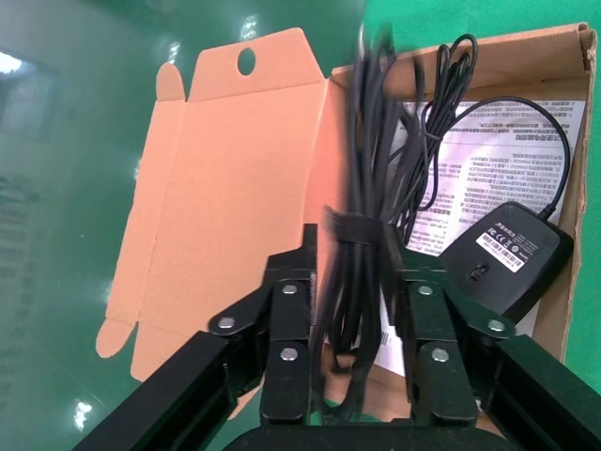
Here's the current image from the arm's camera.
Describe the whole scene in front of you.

A black two-fingered gripper is holding a bundle of black cable over an open cardboard box. Inside the box are a printed sheet of paper, more coiled black cable and a black device with a white barcode label. The box rests on a green surface, with its lid folded open to the left.

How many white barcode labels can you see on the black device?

There is one white barcode label on it.

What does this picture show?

It shows a black gripper with a bundle of black cable between its fingers, above an open cardboard box on a green surface.

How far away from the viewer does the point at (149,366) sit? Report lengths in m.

0.393 m

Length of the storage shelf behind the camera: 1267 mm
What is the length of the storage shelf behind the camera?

The storage shelf is 1267 mm long.

